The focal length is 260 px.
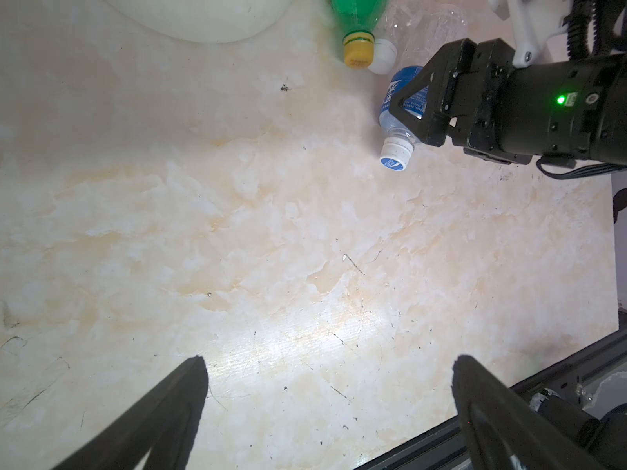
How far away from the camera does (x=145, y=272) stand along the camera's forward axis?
245 millimetres

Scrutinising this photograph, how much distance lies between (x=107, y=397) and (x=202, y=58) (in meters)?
0.296

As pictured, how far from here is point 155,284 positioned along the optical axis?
0.248 m

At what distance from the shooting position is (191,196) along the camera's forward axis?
25.1 cm

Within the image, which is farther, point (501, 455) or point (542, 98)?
point (542, 98)

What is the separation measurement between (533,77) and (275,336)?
0.293 metres

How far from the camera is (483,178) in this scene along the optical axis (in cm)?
35.0

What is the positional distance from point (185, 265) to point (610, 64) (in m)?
0.326

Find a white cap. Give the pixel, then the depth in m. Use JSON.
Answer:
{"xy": [384, 55], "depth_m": 0.269}

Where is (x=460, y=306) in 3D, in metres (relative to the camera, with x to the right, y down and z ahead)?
(0.201, 0.091, 0.352)

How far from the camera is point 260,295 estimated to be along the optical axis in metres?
0.275

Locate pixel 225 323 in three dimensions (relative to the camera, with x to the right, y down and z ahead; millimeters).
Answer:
(-85, 80, 267)

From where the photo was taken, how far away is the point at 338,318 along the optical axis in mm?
301

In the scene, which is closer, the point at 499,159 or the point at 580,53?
the point at 580,53

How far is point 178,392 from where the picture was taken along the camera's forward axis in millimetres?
85

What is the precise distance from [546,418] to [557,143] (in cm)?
40.8

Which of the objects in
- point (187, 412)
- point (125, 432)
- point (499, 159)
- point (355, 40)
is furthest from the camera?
point (355, 40)

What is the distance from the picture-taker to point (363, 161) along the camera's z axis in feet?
0.977

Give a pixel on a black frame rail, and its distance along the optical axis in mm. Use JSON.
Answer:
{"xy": [591, 355], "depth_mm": 438}
